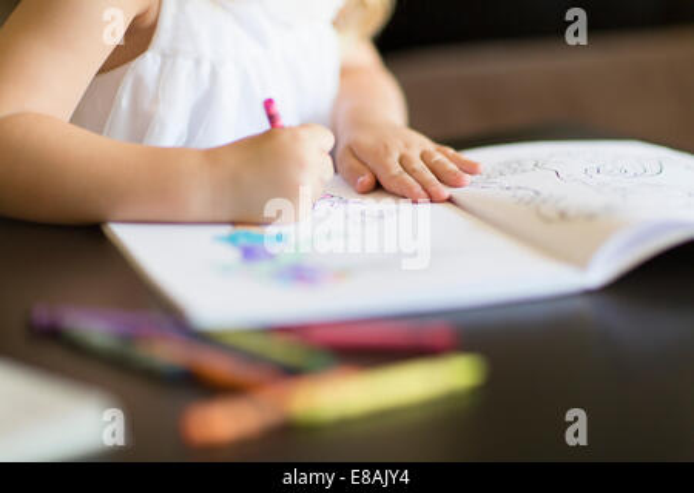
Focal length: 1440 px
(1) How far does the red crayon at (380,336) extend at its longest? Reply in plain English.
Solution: In real life, the red crayon at (380,336) is about 3.4 inches long.
